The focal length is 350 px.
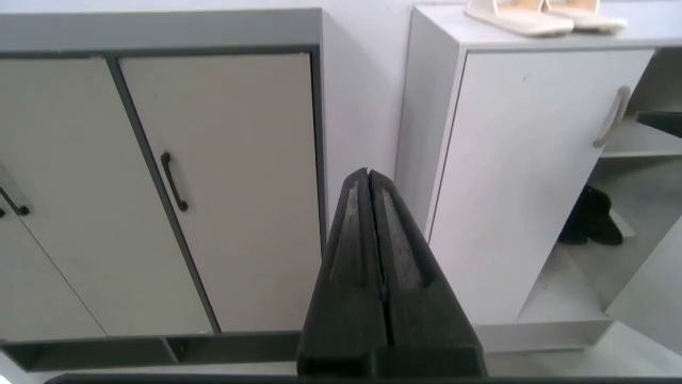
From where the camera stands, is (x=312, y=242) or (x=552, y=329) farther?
(x=552, y=329)

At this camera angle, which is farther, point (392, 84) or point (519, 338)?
point (519, 338)

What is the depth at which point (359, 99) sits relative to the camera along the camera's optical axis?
85.7 centimetres

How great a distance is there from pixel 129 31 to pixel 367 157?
61.8 centimetres

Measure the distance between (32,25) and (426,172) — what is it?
2.272 ft

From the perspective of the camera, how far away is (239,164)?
0.567 meters

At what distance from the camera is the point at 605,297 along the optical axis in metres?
0.936

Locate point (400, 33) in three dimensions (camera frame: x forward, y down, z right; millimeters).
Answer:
(768, -361, 132)

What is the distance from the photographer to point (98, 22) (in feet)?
1.765

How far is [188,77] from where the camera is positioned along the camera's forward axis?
18.77 inches

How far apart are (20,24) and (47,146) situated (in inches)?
7.91

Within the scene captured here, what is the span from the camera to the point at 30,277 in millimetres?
714

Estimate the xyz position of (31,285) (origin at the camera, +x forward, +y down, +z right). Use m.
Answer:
(0.728, 0.189, -0.656)

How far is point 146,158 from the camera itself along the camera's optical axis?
549mm

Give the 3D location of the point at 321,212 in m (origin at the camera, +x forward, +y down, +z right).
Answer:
(0.637, 0.030, -0.035)

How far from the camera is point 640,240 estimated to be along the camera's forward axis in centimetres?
82.7

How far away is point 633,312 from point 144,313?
122.3 centimetres

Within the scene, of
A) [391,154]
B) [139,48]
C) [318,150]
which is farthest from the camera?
[391,154]

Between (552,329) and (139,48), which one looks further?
(552,329)

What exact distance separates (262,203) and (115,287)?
411mm

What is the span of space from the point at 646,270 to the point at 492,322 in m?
0.381

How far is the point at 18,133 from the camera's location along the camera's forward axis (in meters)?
0.520

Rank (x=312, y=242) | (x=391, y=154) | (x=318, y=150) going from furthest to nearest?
1. (x=391, y=154)
2. (x=312, y=242)
3. (x=318, y=150)
